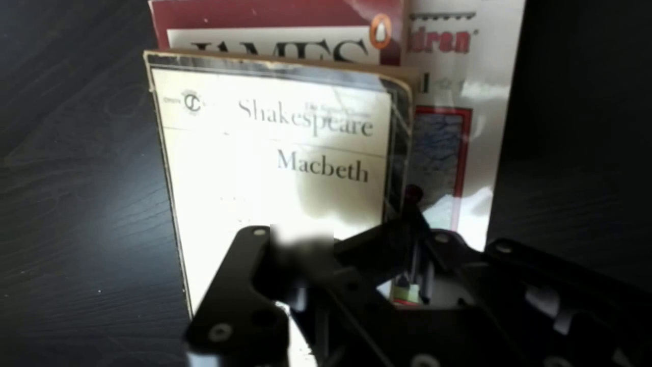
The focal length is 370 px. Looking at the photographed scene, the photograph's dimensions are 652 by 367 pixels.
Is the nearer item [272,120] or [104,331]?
[272,120]

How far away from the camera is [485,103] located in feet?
0.501

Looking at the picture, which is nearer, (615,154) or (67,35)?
(615,154)

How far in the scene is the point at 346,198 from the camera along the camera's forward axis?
0.151m

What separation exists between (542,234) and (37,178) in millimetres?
309

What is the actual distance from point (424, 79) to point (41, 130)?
0.233 metres

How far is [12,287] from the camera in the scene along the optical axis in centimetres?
31.6

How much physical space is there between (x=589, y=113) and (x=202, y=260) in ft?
0.609

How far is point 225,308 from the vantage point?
9.3 centimetres

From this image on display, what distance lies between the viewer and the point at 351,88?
0.132 m

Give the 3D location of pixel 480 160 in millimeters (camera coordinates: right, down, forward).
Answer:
(66, -11, 163)

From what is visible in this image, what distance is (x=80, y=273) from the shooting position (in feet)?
0.933

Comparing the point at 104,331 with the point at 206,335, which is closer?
the point at 206,335

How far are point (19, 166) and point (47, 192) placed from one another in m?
0.024

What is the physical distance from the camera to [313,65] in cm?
13.6

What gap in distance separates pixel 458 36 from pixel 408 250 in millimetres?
85

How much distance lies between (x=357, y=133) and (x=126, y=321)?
0.867 ft

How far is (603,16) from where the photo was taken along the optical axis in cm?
13.8

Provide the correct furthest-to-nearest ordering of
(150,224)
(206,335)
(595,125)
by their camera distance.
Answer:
1. (150,224)
2. (595,125)
3. (206,335)

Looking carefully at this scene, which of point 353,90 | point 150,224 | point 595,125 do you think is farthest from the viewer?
point 150,224

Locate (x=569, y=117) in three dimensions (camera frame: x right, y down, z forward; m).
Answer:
(0.100, -0.028, 0.155)

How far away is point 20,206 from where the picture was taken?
0.885 feet

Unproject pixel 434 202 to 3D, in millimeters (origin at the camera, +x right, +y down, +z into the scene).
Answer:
(48, 8, 172)
